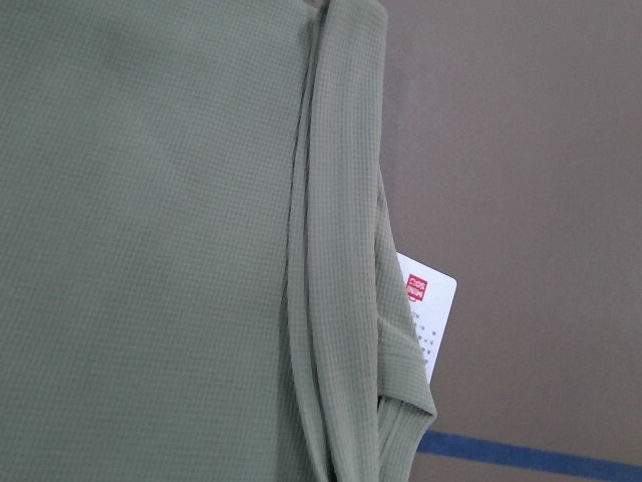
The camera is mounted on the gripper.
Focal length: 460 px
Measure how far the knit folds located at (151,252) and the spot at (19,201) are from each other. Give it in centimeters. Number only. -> 5.2
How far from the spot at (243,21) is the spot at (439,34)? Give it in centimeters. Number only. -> 11.8
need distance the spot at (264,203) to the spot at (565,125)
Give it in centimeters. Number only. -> 20.5
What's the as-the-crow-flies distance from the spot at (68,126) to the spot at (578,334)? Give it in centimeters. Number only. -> 27.4
